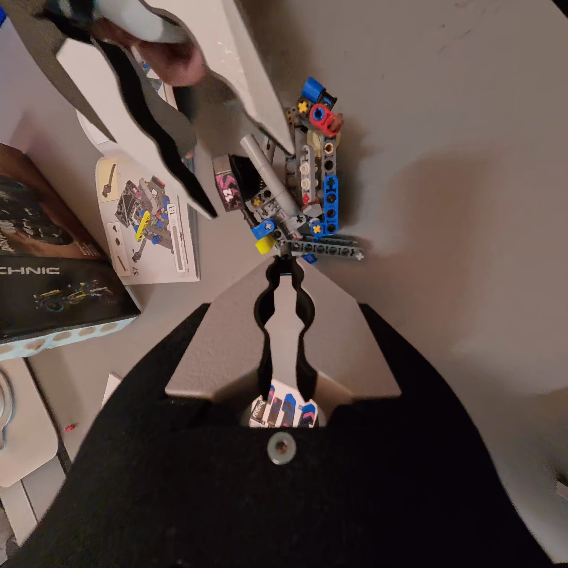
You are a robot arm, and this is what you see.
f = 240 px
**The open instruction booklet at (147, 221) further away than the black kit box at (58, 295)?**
Yes.

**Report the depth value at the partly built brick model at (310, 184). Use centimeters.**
12.9cm.

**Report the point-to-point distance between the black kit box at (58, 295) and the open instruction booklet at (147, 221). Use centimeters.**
9.3cm.

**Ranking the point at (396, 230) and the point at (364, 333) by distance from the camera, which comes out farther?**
The point at (396, 230).

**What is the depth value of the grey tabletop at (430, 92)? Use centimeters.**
16.2cm.

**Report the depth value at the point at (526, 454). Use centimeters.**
15.5cm.

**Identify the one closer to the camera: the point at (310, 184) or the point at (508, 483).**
The point at (310, 184).

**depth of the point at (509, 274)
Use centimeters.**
15.4cm.

